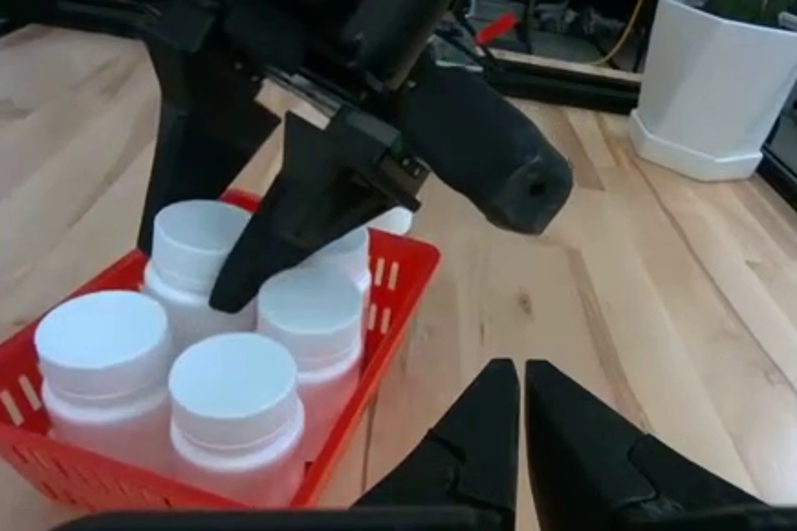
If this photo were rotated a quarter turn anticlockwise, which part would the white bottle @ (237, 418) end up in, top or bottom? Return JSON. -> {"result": "bottom"}
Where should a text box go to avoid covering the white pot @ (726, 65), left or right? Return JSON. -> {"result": "left"}
